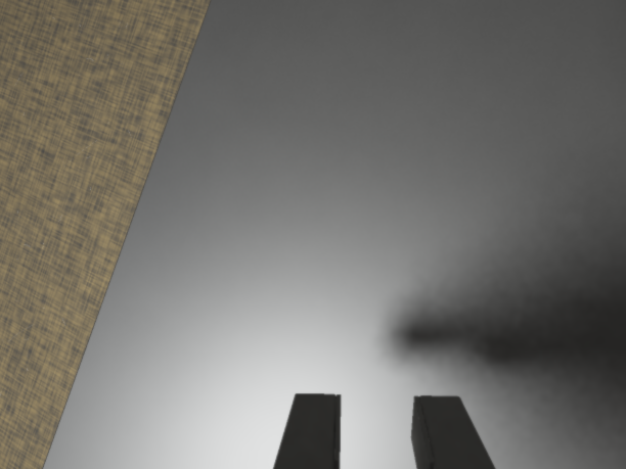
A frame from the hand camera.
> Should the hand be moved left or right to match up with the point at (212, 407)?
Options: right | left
left
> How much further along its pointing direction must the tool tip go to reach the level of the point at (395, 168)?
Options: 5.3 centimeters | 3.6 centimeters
5.3 centimeters
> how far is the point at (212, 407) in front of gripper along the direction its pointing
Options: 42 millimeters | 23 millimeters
42 millimeters
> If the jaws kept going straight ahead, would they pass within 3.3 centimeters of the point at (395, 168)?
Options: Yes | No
No
